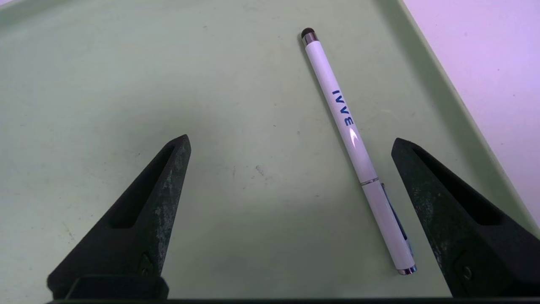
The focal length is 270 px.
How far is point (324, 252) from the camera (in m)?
0.140
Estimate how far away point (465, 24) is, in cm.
15.6
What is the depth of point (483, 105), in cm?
14.8
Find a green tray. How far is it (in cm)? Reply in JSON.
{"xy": [126, 63], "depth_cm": 16.6}
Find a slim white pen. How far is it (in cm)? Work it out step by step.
Position in the image: (354, 139)
Endpoints: (306, 29), (410, 273)
Apparent span = sqrt((410 - 306)^2 + (273 - 29)^2) = 265 px
Real span: about 13.9 cm
Distance = focal length * real span / apparent span = 270 * 13.9 / 265 = 14.2 cm
